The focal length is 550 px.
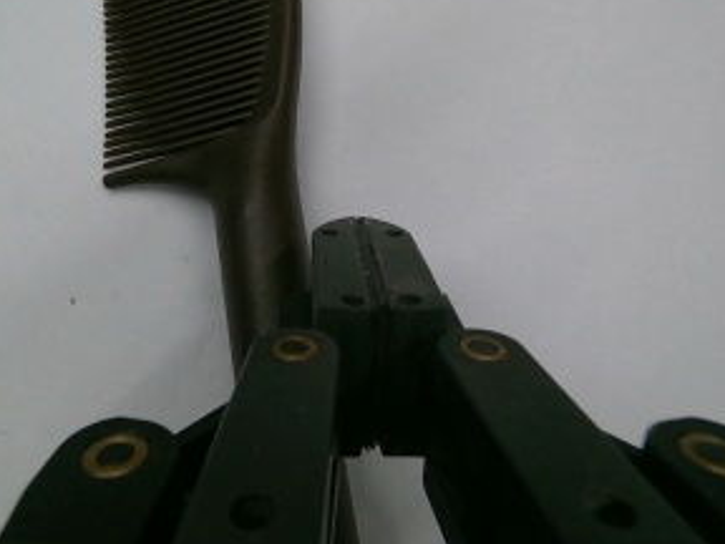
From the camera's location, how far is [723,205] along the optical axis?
136 mm

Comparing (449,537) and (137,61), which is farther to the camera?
(137,61)

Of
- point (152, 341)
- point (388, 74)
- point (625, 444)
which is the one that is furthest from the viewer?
point (388, 74)

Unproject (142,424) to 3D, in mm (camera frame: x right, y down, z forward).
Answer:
(-24, 17, 59)

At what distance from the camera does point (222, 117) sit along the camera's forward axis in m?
0.11

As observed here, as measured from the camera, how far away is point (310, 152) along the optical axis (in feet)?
0.42

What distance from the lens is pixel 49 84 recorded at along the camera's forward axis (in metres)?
0.12

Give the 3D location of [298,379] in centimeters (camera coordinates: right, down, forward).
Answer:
(-0.8, 1.3, 6.4)

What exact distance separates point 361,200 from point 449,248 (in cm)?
2.3

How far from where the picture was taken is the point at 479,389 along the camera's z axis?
65 mm

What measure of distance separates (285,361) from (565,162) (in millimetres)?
96

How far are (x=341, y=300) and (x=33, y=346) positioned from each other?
74 millimetres

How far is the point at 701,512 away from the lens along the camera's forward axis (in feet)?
0.18

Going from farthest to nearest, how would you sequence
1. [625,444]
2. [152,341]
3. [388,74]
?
[388,74], [152,341], [625,444]

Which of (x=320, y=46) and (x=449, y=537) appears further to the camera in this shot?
(x=320, y=46)

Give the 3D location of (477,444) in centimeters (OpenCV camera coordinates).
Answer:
(1.3, 1.9, 6.2)

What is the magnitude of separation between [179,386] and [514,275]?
7.7 centimetres

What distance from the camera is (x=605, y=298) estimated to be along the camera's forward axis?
127mm

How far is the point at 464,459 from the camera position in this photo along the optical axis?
66 millimetres

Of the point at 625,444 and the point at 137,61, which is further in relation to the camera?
the point at 137,61

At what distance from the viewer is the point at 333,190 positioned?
0.415 ft

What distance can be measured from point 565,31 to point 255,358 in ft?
0.41

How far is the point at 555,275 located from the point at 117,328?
0.10m
